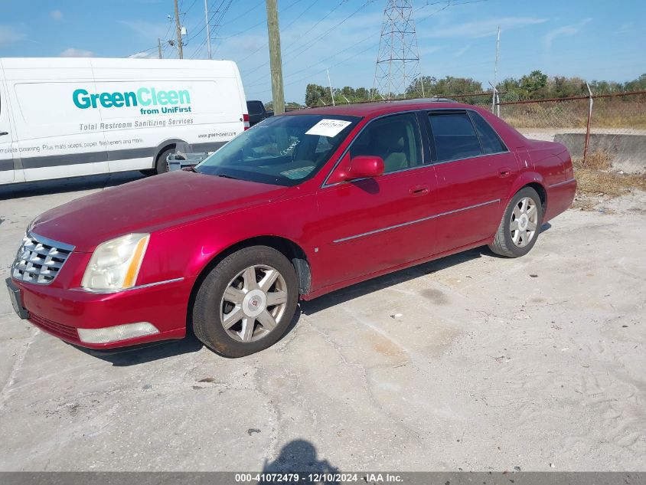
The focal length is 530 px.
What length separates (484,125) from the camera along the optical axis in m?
5.18

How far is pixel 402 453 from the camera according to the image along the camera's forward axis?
2619 mm

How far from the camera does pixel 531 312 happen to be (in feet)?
13.9

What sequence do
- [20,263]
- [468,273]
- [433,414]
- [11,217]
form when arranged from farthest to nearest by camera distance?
[11,217] > [468,273] > [20,263] > [433,414]

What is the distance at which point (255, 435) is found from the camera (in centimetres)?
278

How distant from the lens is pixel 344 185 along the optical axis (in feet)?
12.9

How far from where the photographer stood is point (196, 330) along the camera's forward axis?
341cm

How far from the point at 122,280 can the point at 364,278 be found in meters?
1.86

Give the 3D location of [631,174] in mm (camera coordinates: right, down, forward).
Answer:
(5729, -1267, 9910)

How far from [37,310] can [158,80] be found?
8.38 m

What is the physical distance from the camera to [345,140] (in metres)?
4.07

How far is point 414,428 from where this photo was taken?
281 cm

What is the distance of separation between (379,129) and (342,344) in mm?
1762

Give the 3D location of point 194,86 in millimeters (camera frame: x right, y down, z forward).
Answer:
(-2682, -3247, 11076)

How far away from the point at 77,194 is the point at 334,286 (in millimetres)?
8004

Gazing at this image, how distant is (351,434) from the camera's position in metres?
2.77

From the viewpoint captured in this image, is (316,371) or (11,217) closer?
(316,371)

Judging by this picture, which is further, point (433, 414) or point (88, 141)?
point (88, 141)

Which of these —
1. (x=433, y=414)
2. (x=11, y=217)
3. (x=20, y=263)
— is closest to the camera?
(x=433, y=414)

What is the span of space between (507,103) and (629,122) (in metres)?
4.11

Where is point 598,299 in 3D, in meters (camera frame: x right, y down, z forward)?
(2.31, 0.48, 4.45)

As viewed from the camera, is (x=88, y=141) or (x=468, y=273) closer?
(x=468, y=273)

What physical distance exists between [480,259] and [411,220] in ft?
5.31
